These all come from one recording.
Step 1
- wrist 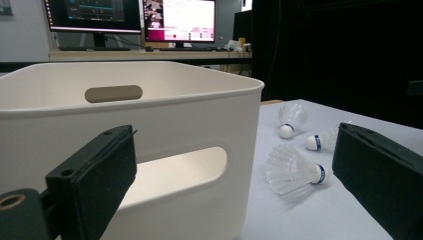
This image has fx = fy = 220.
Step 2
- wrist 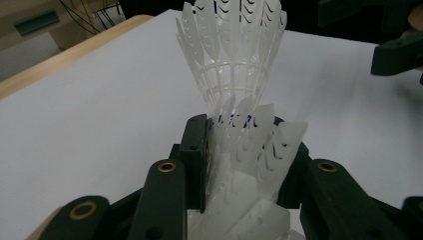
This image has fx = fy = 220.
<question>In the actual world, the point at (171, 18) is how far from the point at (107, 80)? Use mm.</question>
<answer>221 millimetres.</answer>
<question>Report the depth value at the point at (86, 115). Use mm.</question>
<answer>261 millimetres.</answer>
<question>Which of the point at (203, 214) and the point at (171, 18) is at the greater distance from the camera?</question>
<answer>The point at (171, 18).</answer>
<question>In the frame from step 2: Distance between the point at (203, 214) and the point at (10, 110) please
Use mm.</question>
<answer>323 millimetres.</answer>
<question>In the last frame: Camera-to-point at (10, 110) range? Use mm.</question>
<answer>274 millimetres.</answer>
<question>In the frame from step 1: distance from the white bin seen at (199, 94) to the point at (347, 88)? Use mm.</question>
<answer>1407 millimetres.</answer>
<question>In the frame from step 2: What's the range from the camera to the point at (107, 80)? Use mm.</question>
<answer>309 millimetres.</answer>
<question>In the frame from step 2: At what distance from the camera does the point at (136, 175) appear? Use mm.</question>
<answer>200 millimetres.</answer>
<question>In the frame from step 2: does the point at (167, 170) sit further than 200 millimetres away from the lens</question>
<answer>No.</answer>
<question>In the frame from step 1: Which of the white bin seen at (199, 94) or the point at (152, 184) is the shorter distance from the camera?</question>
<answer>The white bin seen at (199, 94).</answer>
